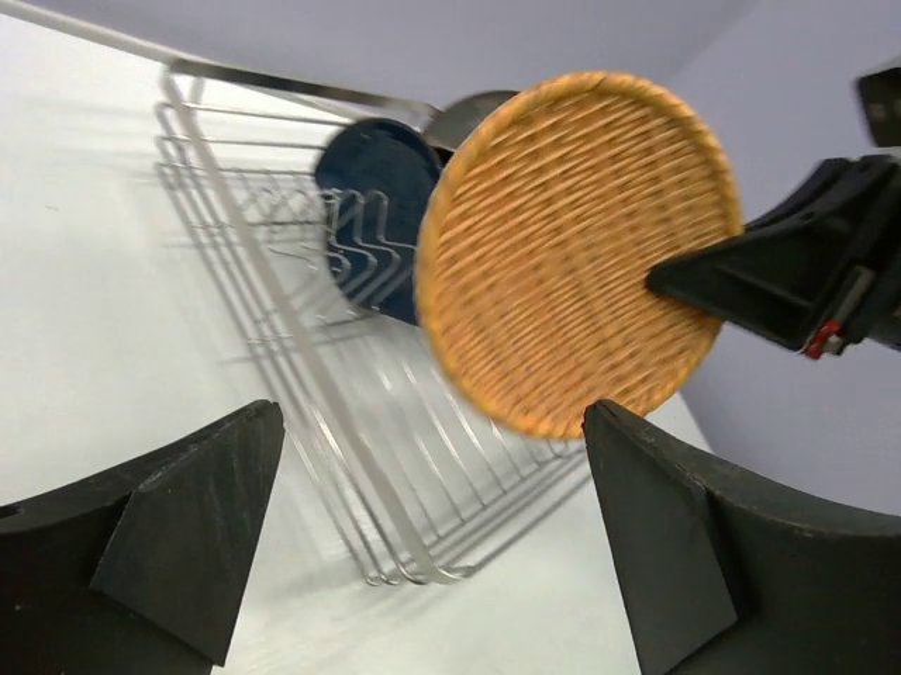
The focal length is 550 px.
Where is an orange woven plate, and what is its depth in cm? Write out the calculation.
Pixel: (593, 179)
Opposite edges: (534, 435), (617, 75)
Apparent size = √((617 - 534)² + (435 - 75)²) = 369 px
True size ≈ 17.3 cm
Depth = focal length × true size / apparent size = 550 × 17.3 / 369 = 25.8 cm
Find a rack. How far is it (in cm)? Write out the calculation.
Pixel: (424, 485)
Opposite edges: (264, 76), (495, 556)
Apparent size = √((495 - 264)² + (556 - 76)²) = 533 px
True size ≈ 43.5 cm
Depth = focal length × true size / apparent size = 550 × 43.5 / 533 = 44.9 cm
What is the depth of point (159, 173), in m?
0.465
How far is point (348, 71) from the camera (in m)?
0.657
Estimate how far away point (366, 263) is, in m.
0.487
